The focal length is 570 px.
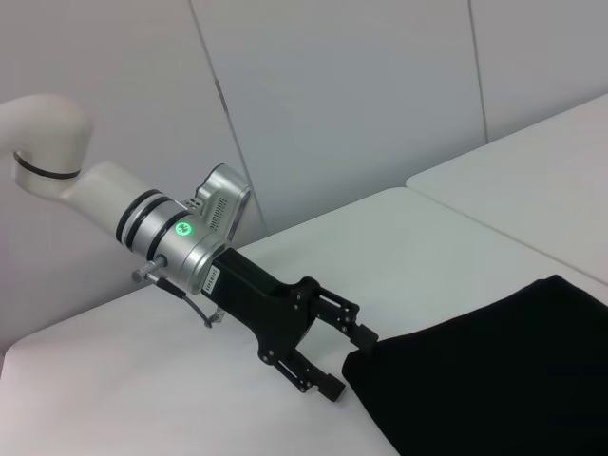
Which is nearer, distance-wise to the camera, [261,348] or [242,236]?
[261,348]

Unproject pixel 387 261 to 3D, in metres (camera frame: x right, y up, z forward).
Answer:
(0.093, -0.038, 0.689)

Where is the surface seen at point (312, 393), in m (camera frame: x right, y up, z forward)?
(0.002, -0.148, 0.520)

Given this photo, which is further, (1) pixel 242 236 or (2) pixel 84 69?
(1) pixel 242 236

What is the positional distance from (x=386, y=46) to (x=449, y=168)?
20.8 centimetres

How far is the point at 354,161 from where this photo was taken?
0.916m

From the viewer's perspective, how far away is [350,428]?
47.1 cm

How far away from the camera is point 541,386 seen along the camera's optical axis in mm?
452

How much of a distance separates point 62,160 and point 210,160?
14.48 inches

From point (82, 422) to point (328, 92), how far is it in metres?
0.549

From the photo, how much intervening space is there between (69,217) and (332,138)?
397 millimetres

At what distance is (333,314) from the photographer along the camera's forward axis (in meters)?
0.456

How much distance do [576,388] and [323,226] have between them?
1.455 ft

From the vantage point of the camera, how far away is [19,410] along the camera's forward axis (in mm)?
625

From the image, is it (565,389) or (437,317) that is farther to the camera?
(437,317)

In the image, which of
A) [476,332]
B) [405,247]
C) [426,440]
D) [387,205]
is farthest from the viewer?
[387,205]

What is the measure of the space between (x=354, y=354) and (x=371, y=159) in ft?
1.475

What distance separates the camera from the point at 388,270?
2.199ft

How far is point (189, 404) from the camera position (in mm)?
554

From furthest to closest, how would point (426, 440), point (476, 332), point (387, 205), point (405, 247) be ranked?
1. point (387, 205)
2. point (405, 247)
3. point (476, 332)
4. point (426, 440)

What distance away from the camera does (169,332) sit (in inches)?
26.90

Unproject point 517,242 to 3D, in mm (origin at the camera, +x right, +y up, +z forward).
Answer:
(233, -15, 650)

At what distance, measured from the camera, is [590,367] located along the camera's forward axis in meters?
0.455
